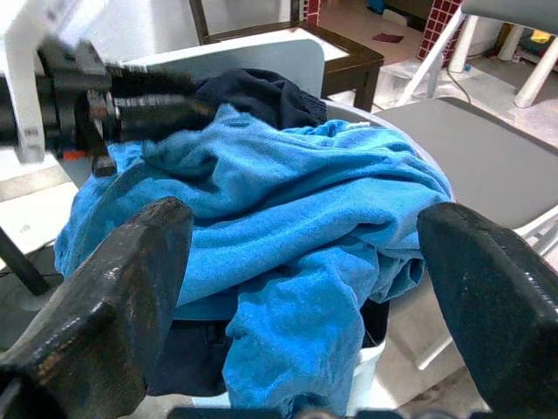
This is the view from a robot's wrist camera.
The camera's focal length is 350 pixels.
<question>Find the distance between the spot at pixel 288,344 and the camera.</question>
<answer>About 16.3 cm</answer>
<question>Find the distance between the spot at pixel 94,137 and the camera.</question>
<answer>About 20.1 cm</answer>
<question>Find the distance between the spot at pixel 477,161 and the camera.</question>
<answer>About 65.7 cm</answer>
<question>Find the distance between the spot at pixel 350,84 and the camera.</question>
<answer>About 91.1 cm</answer>
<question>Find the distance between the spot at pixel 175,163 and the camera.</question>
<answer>About 22.6 cm</answer>
